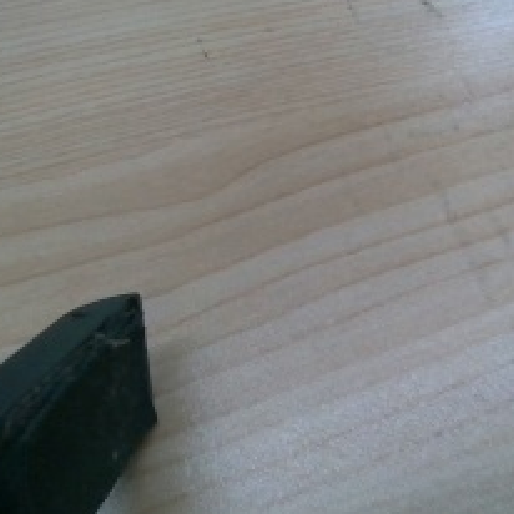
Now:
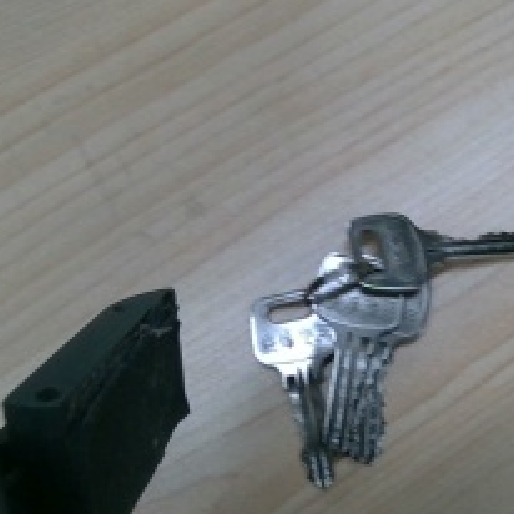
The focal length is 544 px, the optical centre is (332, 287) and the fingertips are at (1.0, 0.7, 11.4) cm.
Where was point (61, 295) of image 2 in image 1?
[399, 389]
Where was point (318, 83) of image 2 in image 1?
out of view
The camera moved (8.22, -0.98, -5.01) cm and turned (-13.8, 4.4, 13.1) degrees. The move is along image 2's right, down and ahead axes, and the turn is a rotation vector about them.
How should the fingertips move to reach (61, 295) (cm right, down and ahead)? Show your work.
In image 1: (399, 389)
Lens distortion: small
Without the rotation = (399, 389) rotated by (13.8, -4.4, -13.1) degrees = (363, 245)
Parallax in x = 363 - 61 = 302 px
Pixels from centre = 363 - 332 = 31 px
Depth = (focal length × move right - pixels from centre × move ahead) / parallax = (544 × 8.22 - 31 × (-5.01)) / 302 = (4471.68 - (-155.31)) / 302 = 4626.99 / 302 = 15.3 cm
Right of the camera = (x - centre x) × depth / focal length = (61 - 332) × 15.3 / 544 = -7.6 cm
Down from the camera = (y - centre y) × depth / focal length = (295 - 287) × 15.3 / 544 = 0.2 cm
From the fingertips = (right, down, depth) - fingertips = (-7.6, 0.2, 15.3) - (1.0, 0.7, 11.4) = (-8.6, -0.5, 3.9) cm
Would closing now pinch that exact spot? no
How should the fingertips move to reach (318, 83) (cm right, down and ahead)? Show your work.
In image 1: out of view, so can't triangulate
Estimated depth ≈ 16.6 cm
Right of the camera = (x - centre x) × depth / focal length = (318 - 332) × 16.6 / 544 = -0.4 cm
Down from the camera = (y - centre y) × depth / focal length = (83 - 287) × 16.6 / 544 = -6.2 cm
From the fingertips = (right, down, depth) - fingertips = (-0.4, -6.2, 16.6) - (1.0, 0.7, 11.4) = (-1.4, -6.9, 5.2) cm
Would closing now pinch that exact spot? no
